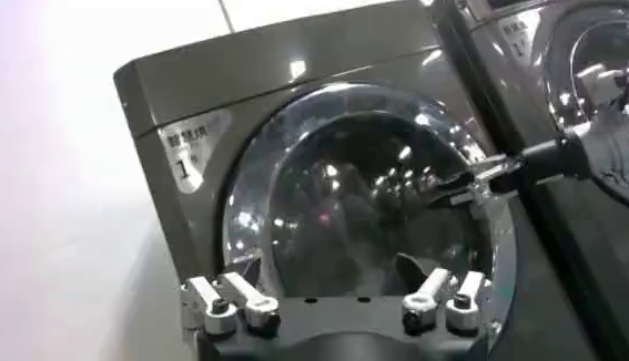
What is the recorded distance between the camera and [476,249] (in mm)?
670

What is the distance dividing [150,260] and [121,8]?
3.295 ft

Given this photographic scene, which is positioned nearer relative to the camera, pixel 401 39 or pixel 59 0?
pixel 401 39

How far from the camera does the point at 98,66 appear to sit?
1.347 metres

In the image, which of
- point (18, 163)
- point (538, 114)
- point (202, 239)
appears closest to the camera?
point (202, 239)

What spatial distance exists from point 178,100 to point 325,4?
134.0cm

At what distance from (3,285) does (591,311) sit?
151.7 cm

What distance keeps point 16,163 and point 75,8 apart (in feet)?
2.109

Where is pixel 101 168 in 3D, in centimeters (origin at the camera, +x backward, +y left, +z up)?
(-125.0, 73.3, 4.0)

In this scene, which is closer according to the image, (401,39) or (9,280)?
(401,39)

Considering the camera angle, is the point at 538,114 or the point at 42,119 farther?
the point at 42,119

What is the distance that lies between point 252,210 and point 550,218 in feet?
2.024

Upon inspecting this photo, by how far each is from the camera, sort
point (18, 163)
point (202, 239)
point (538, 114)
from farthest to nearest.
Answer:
1. point (18, 163)
2. point (538, 114)
3. point (202, 239)

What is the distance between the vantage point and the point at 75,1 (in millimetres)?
1393

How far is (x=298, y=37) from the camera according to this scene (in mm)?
704

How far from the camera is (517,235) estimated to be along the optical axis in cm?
71.2

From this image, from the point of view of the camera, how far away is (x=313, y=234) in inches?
25.15

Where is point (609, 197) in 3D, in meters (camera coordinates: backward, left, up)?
(-0.776, -0.628, -0.037)

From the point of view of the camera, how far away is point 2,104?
4.021 ft

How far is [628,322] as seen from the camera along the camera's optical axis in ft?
2.280

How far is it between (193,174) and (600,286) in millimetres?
793

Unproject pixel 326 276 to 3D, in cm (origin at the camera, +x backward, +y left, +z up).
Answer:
(-62.3, -2.1, -16.3)

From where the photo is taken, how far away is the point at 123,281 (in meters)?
1.173
